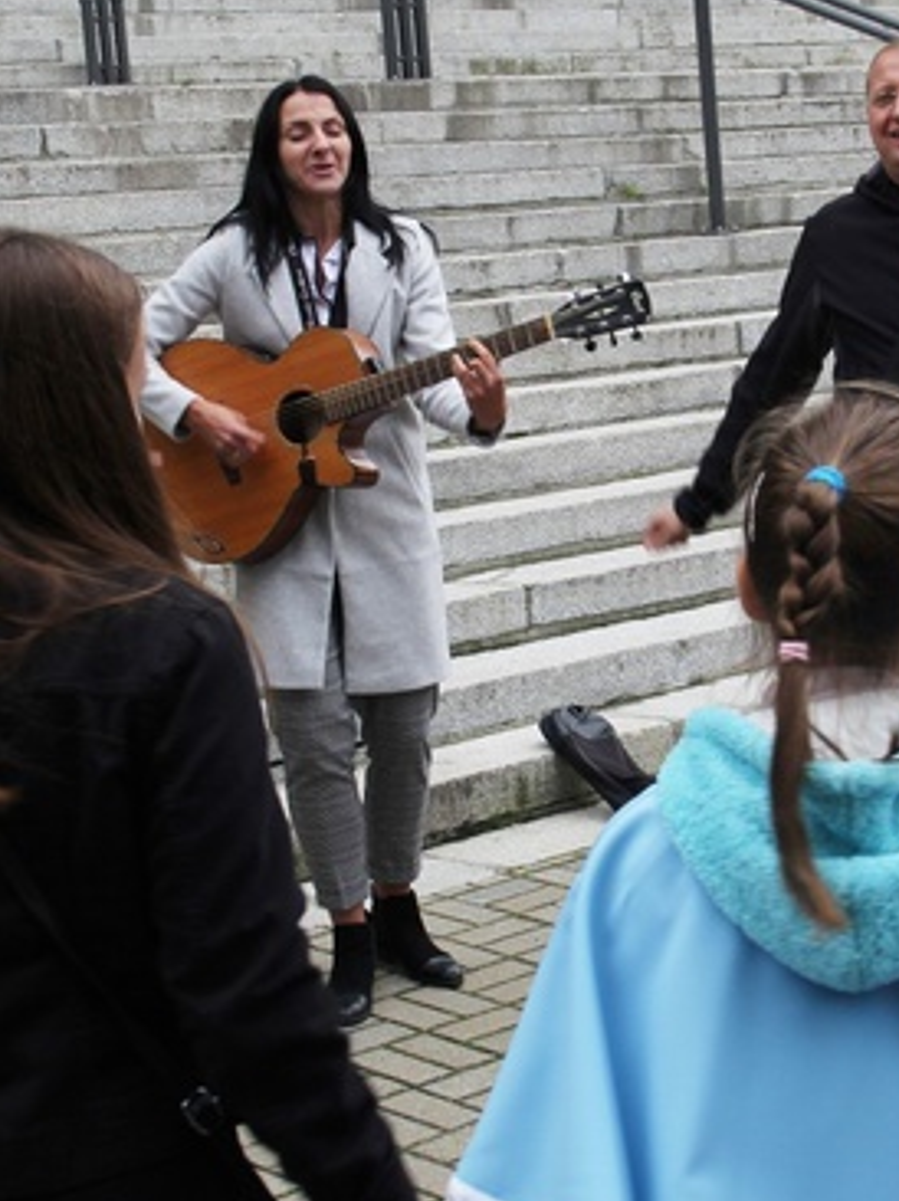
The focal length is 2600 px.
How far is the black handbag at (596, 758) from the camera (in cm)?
700.0
